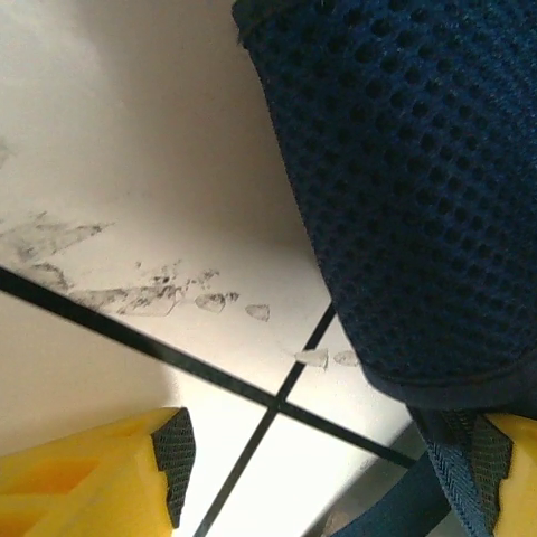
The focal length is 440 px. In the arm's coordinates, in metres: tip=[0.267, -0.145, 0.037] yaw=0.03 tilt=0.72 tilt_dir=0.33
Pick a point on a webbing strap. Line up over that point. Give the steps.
Webbing strap: at (463, 470)
Going straight down, the gripper lands at: (263, 381)
Error right in the image: about 0.021 m
Error up in the image: about -0.010 m
Image right, in the arm's axes = (cos(yaw), sin(yaw)) = (cos(0.03), sin(0.03)) = (1.000, 0.030)
Image up, in the arm's axes = (-sin(yaw), cos(yaw)) = (-0.030, 1.000)
Move = error right * image right + error up * image up = 0.021 * (1.000, 0.030) + (-0.010) * (-0.030, 1.000) = (0.021, -0.009) m
New position = tip + move = (0.267, -0.145) + (0.021, -0.009) = (0.288, -0.154) m
Length of the move = sqrt(0.021^2 + (-0.009)^2) = 0.023 m
Lined up already (within 0.02 m)? 0.023 >= 0.02, so no
